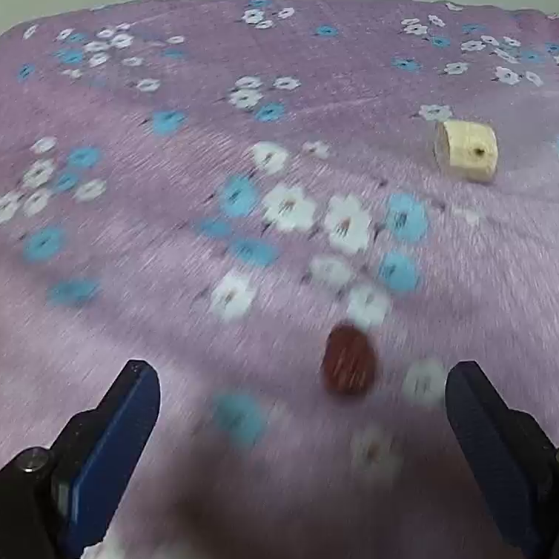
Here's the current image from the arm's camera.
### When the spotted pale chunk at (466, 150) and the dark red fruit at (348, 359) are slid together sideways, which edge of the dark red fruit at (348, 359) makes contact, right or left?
right

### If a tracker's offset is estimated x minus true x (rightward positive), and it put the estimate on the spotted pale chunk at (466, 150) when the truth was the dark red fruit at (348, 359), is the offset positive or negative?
positive

